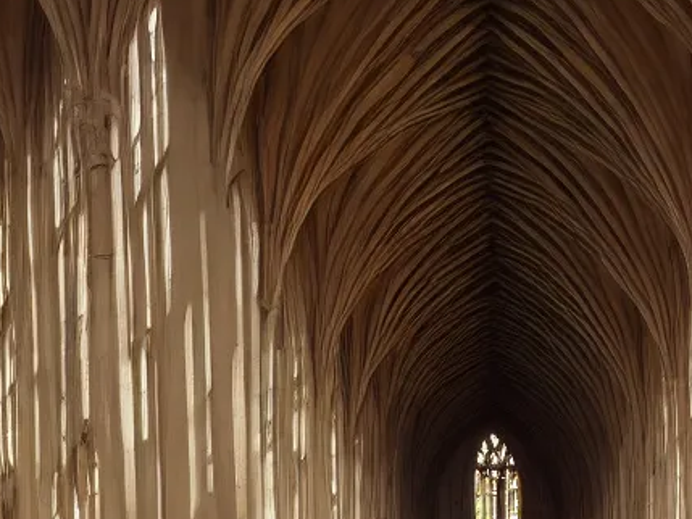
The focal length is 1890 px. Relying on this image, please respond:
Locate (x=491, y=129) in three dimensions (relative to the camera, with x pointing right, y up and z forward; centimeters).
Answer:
(264, 236, 3492)

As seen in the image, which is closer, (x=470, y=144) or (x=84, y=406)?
(x=84, y=406)

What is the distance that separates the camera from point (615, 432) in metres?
47.6

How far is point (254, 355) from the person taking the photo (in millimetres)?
29042

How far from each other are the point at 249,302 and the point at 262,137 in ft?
8.33

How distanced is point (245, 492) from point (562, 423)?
3172cm

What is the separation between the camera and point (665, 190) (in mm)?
29192

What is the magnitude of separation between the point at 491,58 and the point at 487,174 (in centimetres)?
633

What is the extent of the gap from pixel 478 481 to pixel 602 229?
26.6 meters

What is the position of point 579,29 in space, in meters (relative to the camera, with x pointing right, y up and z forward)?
(3.38, 3.33, 27.93)

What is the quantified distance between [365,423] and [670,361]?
13.0 metres

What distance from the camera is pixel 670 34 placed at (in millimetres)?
27369

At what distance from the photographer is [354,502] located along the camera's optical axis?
1828 inches

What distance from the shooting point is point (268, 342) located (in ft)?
104

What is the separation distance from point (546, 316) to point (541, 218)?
26.7 feet

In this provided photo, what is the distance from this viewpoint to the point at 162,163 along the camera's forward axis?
2353 centimetres

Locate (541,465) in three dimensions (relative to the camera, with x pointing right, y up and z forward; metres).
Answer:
(6.28, -6.63, 61.29)

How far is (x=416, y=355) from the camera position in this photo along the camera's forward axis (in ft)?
160

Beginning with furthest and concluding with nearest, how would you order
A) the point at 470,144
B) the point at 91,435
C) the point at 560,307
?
the point at 560,307
the point at 470,144
the point at 91,435

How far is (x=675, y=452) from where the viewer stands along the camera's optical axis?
123ft

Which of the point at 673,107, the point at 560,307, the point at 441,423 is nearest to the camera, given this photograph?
the point at 673,107

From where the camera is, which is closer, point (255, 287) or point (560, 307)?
point (255, 287)
